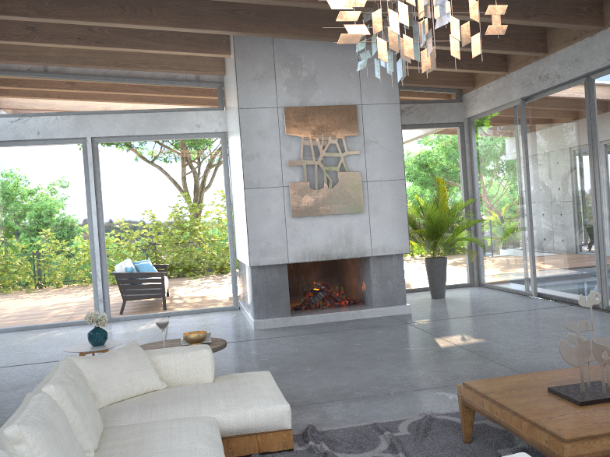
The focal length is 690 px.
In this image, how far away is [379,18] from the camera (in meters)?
2.97

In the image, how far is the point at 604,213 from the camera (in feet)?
25.4

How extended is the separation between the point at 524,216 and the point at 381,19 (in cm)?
708

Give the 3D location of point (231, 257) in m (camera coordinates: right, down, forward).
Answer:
(-1.10, 0.43, 10.46)

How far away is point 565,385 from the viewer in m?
3.47

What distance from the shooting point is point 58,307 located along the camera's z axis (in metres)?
10.1

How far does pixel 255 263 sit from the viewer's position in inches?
331

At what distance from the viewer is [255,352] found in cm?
700

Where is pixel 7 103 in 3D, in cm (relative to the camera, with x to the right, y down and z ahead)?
(-418, -176, 995)

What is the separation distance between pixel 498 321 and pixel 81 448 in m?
5.69

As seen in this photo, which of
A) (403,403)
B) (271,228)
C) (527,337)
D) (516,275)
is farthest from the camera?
(516,275)

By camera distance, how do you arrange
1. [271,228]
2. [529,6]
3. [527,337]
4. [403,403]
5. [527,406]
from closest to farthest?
[527,406], [403,403], [527,337], [529,6], [271,228]

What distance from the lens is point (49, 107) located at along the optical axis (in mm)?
10045

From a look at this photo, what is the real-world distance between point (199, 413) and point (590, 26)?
5904 mm

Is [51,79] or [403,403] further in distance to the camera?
[51,79]

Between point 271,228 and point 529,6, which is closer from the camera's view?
point 529,6

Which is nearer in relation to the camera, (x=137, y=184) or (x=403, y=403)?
(x=403, y=403)

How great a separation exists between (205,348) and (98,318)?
2.76 feet

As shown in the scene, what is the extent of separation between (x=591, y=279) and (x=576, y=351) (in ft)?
17.1

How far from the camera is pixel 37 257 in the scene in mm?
10032

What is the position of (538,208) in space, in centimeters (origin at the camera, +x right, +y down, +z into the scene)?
(318, -27, 923)

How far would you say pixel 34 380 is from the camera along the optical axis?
6.50 metres

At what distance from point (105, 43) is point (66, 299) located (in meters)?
3.75
